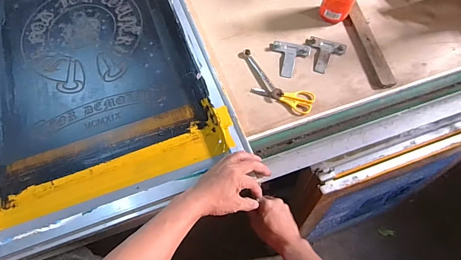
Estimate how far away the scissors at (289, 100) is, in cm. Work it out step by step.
Edge pixels: (250, 91), (315, 97)
True span across the line of sight ≈ 13.8 cm
Apparent span = √((315 - 250)² + (97 - 91)²) = 65 px
Focal length ≈ 310 px
Depth = focal length × true span / apparent span = 310 × 13.8 / 65 = 65.8 cm
